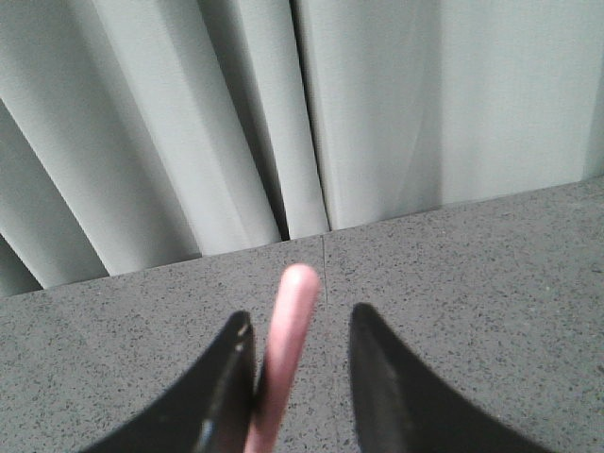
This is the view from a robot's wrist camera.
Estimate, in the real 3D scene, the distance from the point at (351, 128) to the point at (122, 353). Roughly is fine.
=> 274 mm.
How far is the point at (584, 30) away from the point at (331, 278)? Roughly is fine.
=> 274 mm.
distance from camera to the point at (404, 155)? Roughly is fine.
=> 442 mm.
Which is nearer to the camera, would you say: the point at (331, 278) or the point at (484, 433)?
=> The point at (484, 433).
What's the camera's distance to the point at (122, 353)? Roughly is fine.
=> 398 mm.
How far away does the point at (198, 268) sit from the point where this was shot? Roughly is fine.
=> 465 mm.
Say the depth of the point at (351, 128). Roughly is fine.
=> 401 mm.
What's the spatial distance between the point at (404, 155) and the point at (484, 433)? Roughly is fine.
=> 395 mm.
